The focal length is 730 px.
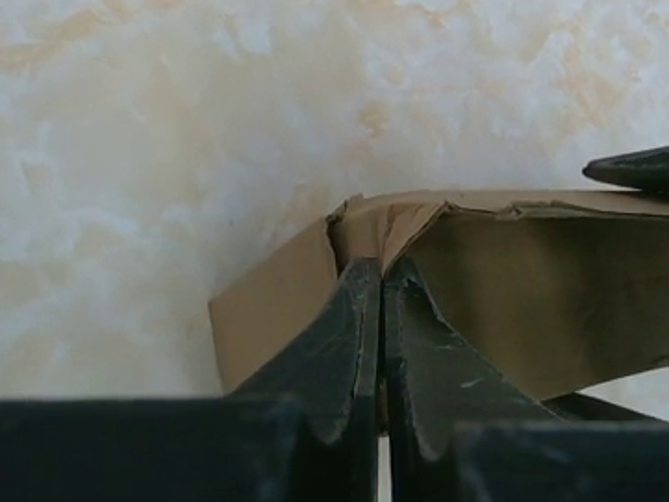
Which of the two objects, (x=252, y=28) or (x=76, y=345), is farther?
(x=252, y=28)

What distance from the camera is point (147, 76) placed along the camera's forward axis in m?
0.246

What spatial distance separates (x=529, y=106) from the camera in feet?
1.063

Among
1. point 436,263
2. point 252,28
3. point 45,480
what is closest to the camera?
point 45,480

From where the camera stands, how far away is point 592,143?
338 mm

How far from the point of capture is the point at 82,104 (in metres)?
0.235

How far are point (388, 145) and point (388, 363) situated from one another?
0.659 ft

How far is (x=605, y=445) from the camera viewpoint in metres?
0.033

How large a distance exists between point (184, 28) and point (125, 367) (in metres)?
0.118

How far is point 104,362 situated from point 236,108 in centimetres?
9.7

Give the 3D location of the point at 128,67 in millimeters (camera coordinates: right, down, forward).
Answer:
(-69, -62, 244)

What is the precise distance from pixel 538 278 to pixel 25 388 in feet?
0.481

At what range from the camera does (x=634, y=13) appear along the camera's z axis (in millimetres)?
373

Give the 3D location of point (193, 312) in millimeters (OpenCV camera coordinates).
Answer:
(-45, 19, 240)

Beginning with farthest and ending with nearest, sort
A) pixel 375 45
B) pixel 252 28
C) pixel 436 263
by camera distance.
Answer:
pixel 375 45
pixel 252 28
pixel 436 263

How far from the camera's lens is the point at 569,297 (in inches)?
7.37

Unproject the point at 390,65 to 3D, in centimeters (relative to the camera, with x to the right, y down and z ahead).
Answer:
(2.3, -7.6, 29.3)

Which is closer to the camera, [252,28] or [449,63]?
[252,28]

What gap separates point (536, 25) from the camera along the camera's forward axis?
336mm

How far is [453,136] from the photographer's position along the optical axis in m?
0.301

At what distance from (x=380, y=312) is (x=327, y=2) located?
203mm

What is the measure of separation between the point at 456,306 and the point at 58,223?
0.419 feet

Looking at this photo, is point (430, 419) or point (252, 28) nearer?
point (430, 419)
